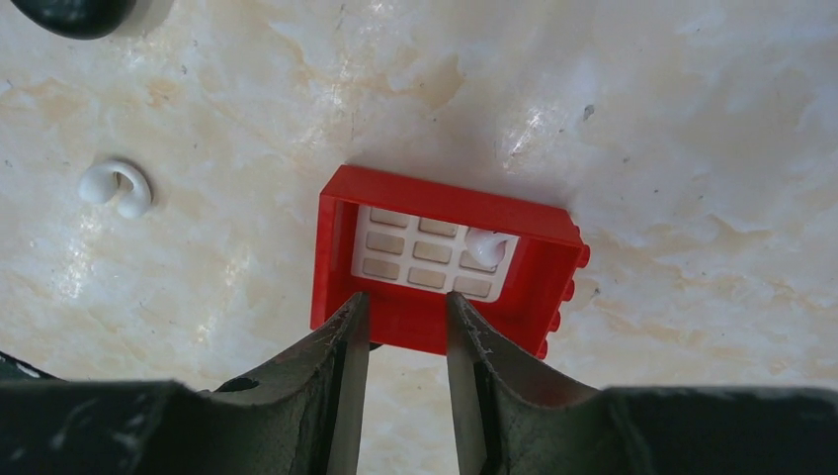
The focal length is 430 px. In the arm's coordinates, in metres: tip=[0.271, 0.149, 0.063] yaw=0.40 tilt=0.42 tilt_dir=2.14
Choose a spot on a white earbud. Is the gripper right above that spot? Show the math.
White earbud: at (100, 183)
Where the gripper would land: (417, 240)
Gap right in the picture ≈ -0.137 m
Gap up in the picture ≈ 0.024 m
Picture right, in the arm's axes = (cos(yaw), sin(yaw)) = (cos(0.40), sin(0.40)) = (0.921, 0.389)
Picture up, in the arm's axes = (-sin(yaw), cos(yaw)) = (-0.389, 0.921)
Move = gap right * picture right + gap up * picture up = -0.137 * (0.921, 0.389) + 0.024 * (-0.389, 0.921) = (-0.136, -0.031) m
New position = tip + move = (0.271, 0.149) + (-0.136, -0.031) = (0.135, 0.118) m
Length of the move = sqrt((-0.136)^2 + (-0.031)^2) = 0.139 m
Lined up (within 0.02 m)? 0.139 >= 0.02, so no
